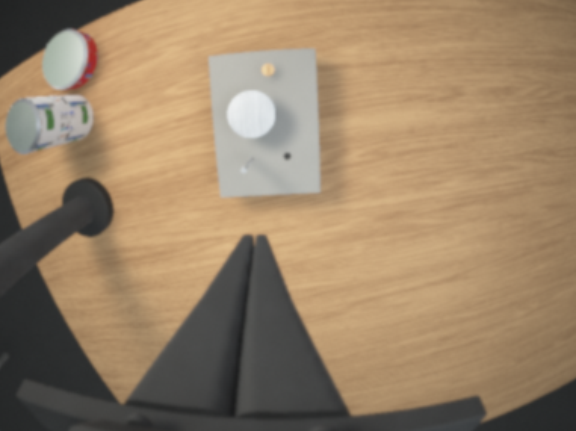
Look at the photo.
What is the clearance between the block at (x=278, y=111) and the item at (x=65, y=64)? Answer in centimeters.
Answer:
17.5 cm
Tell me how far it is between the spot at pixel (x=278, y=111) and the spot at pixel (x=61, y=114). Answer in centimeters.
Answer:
26.5 cm
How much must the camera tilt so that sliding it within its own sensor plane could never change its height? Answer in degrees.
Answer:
19 degrees
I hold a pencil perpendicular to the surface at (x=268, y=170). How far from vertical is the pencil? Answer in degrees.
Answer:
0 degrees
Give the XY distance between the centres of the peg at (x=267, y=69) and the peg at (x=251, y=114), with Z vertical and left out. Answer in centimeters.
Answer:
5.1 cm
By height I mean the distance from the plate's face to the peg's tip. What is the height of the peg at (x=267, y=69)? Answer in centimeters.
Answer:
0.9 cm
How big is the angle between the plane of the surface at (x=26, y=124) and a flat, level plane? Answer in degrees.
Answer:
0 degrees
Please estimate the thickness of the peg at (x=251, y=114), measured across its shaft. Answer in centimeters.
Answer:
4.9 cm
